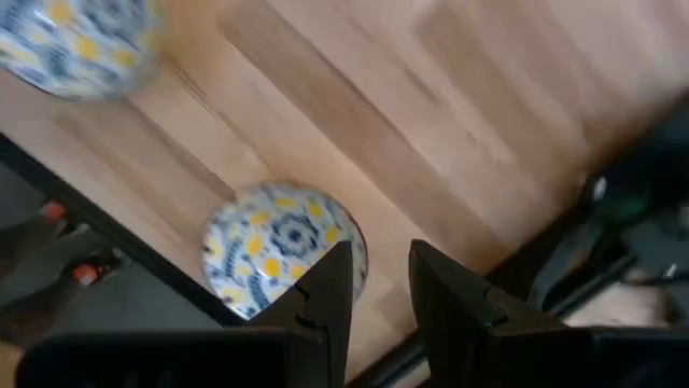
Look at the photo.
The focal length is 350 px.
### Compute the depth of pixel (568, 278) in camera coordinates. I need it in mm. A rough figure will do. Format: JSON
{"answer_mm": 298}

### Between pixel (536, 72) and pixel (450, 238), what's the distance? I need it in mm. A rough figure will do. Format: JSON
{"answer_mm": 147}

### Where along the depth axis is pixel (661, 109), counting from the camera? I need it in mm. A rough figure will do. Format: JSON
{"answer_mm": 269}

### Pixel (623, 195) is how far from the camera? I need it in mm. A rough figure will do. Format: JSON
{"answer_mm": 265}

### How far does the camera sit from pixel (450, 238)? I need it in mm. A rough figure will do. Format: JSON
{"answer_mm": 303}

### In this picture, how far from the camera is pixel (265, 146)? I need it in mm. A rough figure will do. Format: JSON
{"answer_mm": 283}

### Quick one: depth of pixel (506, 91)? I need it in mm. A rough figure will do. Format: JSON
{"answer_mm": 265}

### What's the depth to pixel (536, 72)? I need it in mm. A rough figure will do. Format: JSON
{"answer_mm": 261}

